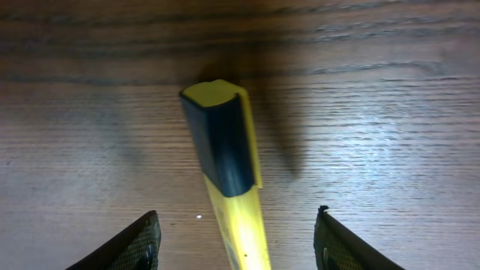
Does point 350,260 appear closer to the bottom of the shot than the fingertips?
yes

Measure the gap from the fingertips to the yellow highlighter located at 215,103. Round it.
5 centimeters

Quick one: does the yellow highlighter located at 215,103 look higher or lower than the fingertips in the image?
higher

